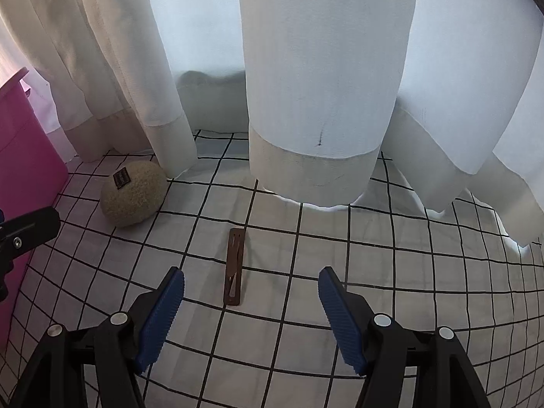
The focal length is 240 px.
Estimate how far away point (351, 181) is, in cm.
19.0
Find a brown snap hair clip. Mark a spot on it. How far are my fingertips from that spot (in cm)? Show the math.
Where the fingertips would meet: pixel (254, 282), depth ~ 12.9 cm
Brown snap hair clip: pixel (235, 266), depth ~ 19.9 cm
Forward = object depth - fingertip depth = 19.9 - 12.9 = 7.0 cm
Right of the fingertips ~ -1.5 cm
Down from the fingertips ~ 0.6 cm
Straight-line distance = sqrt(forward**2 + right**2 + down**2) = sqrt(7.0**2 + (-1.5)**2 + 0.6**2) = 7.2 cm
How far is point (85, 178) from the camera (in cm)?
27.9
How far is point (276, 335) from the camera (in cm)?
16.8
